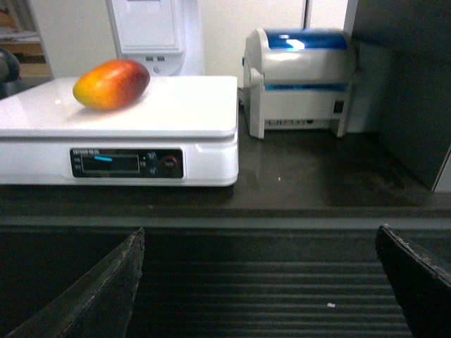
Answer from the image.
[request] Identify whether the scale at pixel x=174, y=137 is left or right of the gripper in the image.
(A) left
(B) right
[reply] (A) left
[request] Euclidean distance, fingertips → the mango at pixel x=116, y=82?
(A) 54.3cm
(B) 158.1cm
(C) 31.8cm
(D) 92.7cm
[reply] (C) 31.8cm
[request] What is the forward (approach-axis) distance from the jaw tips to the white-and-blue printer at pixel x=299, y=70?
(A) 39.5cm
(B) 19.5cm
(C) 80.2cm
(D) 162.9cm
[reply] (A) 39.5cm
